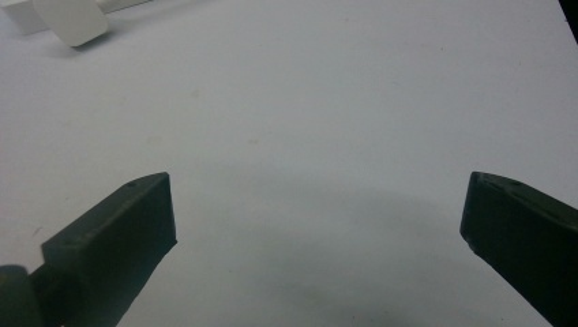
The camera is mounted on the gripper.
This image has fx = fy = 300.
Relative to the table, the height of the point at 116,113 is 0 centimeters.
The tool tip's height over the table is 4 centimeters.
